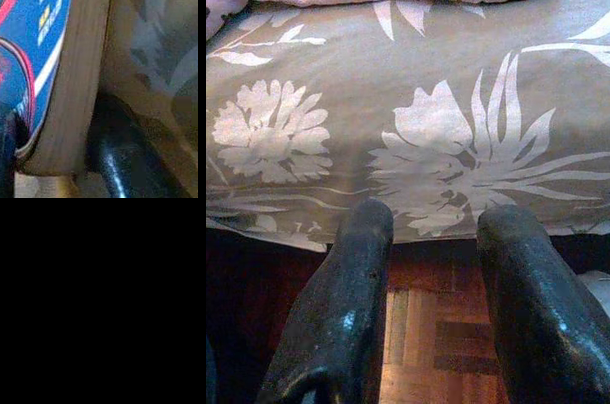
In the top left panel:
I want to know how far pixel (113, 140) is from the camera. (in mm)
74 mm
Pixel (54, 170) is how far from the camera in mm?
85 mm
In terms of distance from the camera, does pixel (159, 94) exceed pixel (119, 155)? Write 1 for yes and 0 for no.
1
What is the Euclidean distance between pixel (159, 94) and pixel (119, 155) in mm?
27 mm
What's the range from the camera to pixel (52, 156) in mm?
83 mm
